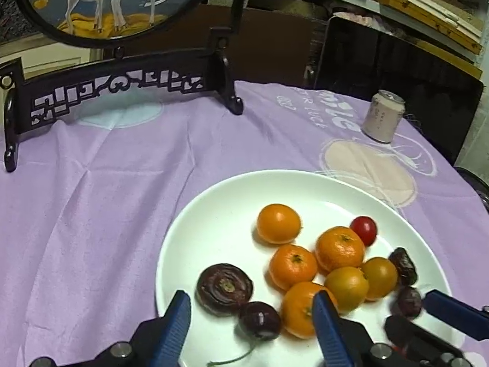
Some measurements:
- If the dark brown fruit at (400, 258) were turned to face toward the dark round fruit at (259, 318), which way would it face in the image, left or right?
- left
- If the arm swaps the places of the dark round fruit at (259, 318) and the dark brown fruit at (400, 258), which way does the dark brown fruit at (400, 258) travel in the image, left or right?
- left
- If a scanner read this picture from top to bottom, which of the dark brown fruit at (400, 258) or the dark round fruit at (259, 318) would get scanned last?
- the dark round fruit
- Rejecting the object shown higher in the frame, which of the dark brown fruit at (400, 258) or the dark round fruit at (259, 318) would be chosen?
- the dark round fruit
